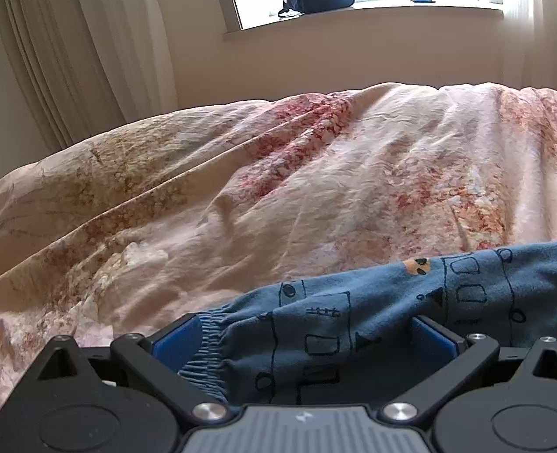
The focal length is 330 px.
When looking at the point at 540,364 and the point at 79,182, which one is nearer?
the point at 540,364

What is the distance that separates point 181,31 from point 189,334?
5.214 feet

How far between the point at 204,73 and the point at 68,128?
2.946 feet

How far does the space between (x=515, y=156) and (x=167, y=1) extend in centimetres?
158.5

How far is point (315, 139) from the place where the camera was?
28.6 centimetres

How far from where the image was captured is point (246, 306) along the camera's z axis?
18.0 cm

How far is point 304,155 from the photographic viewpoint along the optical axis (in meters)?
0.278

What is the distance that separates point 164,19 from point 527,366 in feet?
5.579

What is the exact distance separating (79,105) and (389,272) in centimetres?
189.5

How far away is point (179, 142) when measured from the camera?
33.6 cm

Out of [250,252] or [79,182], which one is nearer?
[250,252]

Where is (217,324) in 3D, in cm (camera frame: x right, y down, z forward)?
(-3.5, 5.5, 17.7)

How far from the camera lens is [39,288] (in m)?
0.265

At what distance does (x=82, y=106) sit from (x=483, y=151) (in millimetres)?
1883

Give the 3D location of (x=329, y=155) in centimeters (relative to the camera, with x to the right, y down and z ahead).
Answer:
(4.3, -6.1, 27.1)

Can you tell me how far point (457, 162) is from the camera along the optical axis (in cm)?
23.5

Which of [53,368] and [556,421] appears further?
[53,368]

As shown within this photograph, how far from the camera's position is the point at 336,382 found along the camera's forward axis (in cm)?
14.9

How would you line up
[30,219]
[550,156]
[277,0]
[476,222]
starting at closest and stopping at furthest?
[476,222] < [550,156] < [30,219] < [277,0]

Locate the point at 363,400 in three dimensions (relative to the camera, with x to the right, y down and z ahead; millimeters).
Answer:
(42, 88, 145)

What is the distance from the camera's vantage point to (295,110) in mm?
347

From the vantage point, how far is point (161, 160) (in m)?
0.324

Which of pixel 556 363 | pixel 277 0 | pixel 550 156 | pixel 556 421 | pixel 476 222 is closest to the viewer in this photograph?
pixel 556 421
